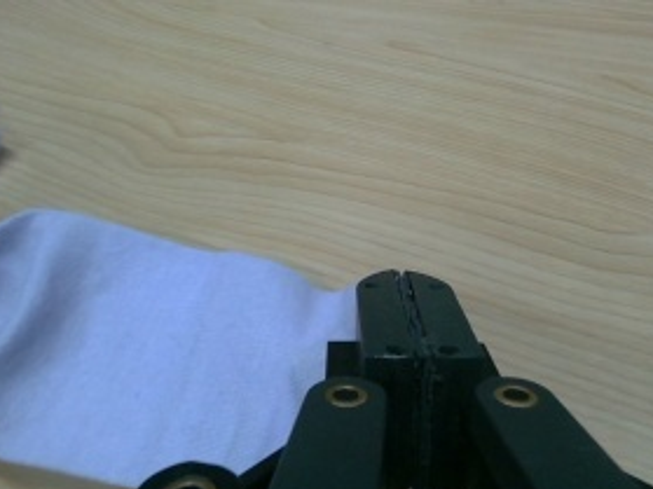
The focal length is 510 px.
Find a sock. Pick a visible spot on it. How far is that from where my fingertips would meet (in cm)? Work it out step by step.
Where the fingertips would meet: pixel (395, 310), depth ~ 11.2 cm
Sock: pixel (113, 356), depth ~ 16.6 cm
Forward = object depth - fingertip depth = 16.6 - 11.2 = 5.4 cm
Right of the fingertips ~ -8.8 cm
Down from the fingertips ~ 1.9 cm
Straight-line distance = sqrt(forward**2 + right**2 + down**2) = sqrt(5.4**2 + (-8.8)**2 + 1.9**2) = 10.5 cm
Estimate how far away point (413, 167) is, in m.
0.230
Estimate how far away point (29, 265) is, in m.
0.172
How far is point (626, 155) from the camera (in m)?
0.217
